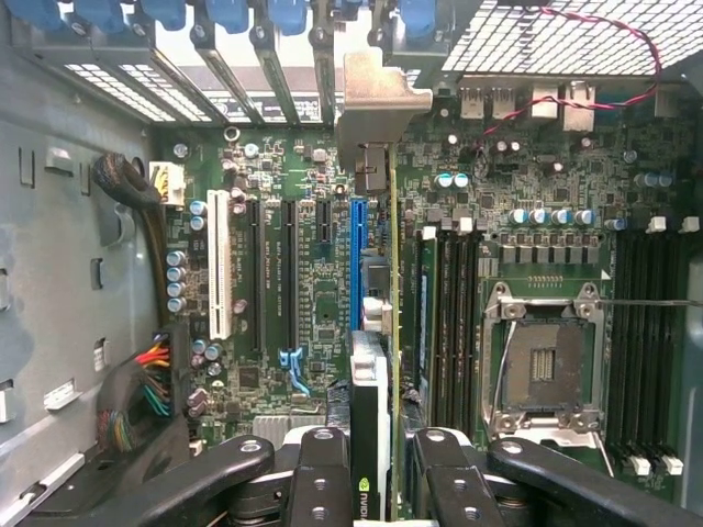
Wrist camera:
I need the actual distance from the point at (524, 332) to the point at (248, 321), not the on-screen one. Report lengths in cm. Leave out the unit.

16.9

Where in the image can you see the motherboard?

(280, 331)

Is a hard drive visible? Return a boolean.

False

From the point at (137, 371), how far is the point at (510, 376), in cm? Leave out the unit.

21.2

